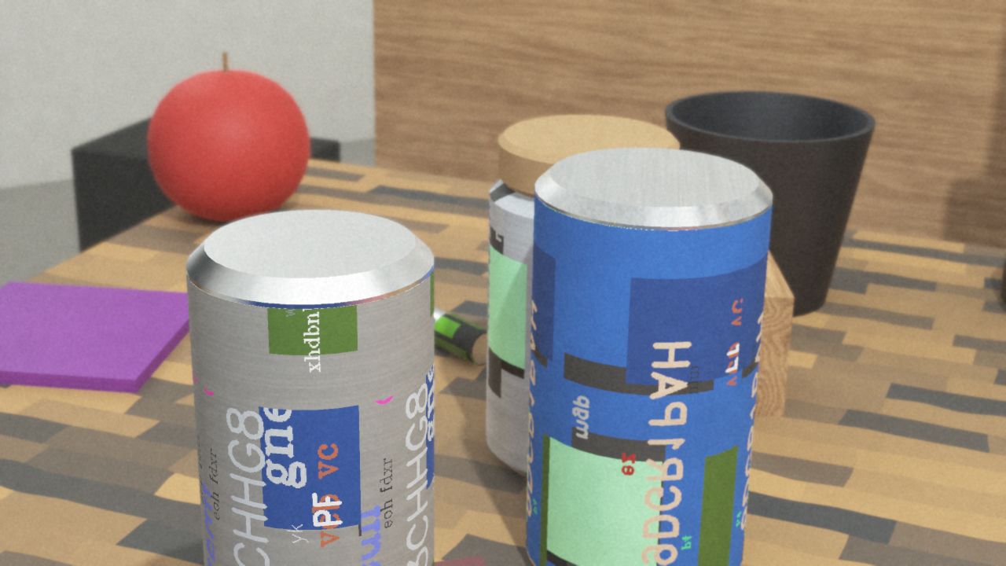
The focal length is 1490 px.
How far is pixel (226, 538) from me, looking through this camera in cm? 32.2 cm
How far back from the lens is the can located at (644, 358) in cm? 39.6 cm
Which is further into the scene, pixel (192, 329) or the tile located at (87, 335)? the tile located at (87, 335)
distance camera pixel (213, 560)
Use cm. 32.9 cm
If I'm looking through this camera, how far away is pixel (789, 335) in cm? 54.0 cm
